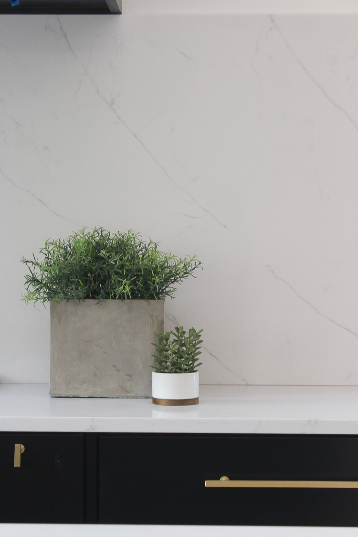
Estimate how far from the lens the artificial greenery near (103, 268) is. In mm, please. It's 1277 mm away.
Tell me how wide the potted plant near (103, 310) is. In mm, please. I'd estimate 291 mm.
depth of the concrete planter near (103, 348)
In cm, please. 128.6 cm from the camera.
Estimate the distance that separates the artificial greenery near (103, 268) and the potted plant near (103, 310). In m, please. roughly 0.076 m
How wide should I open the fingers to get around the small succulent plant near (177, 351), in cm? Around 8.7 cm across.
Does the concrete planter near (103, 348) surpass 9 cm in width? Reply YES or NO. YES
